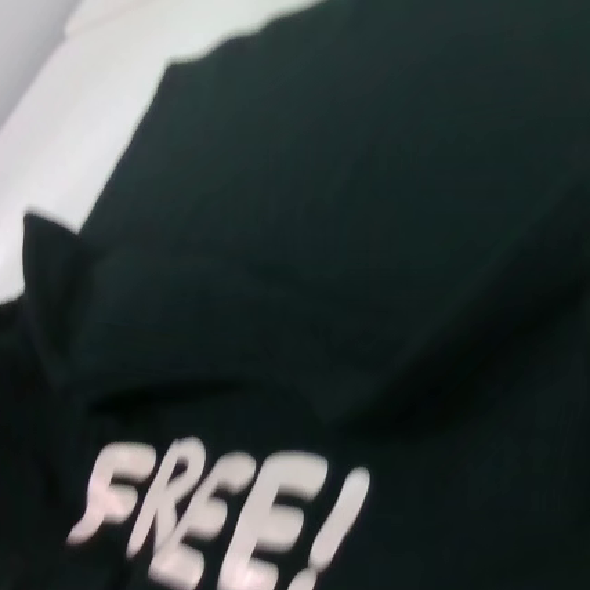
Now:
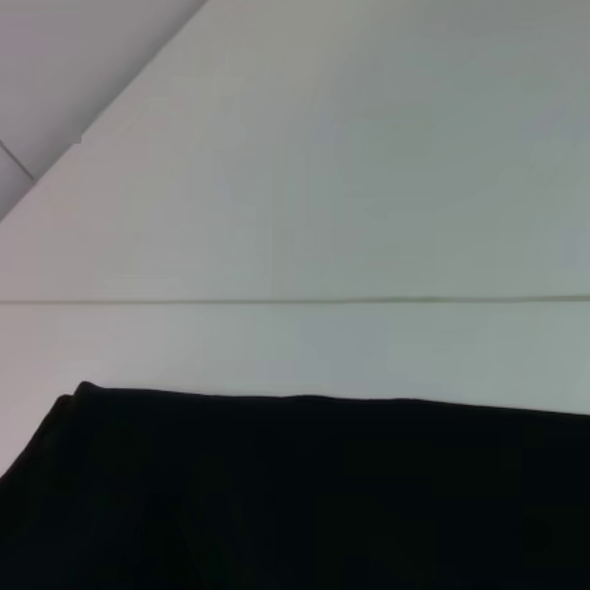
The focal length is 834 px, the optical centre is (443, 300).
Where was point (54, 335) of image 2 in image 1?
[164, 15]
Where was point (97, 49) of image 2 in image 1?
out of view
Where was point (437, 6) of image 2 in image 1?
out of view
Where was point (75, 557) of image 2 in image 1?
[212, 107]
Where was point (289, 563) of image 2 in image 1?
[369, 39]
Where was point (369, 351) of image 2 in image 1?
out of view
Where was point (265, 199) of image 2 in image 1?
out of view
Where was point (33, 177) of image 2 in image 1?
out of view
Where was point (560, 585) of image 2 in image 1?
out of view
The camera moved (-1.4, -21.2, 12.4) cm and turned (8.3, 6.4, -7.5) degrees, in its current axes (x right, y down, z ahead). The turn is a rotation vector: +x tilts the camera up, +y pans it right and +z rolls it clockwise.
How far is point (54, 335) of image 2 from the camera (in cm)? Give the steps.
In image 1: (164, 15)
Lens distortion: small
Without the rotation = (164, 15) rotated by (-8.3, -6.4, 7.5) degrees = (103, 96)
Parallax in y = 96 − 335 = -239 px
Pixels from centre = 96 − 300 = -204 px
Depth = (focal length × move down − pixels from centre × move ahead) ÷ parallax = (834 × (-21.2) − (-204) × 12.4) ÷ (-239) = (-17680.8 − (-2529.6)) ÷ (-239) = -15151.2 ÷ (-239) = 63.4 cm
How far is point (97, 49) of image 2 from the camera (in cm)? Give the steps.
In image 1: out of view, so can't triangulate
Estimated depth ≈ 99.1 cm
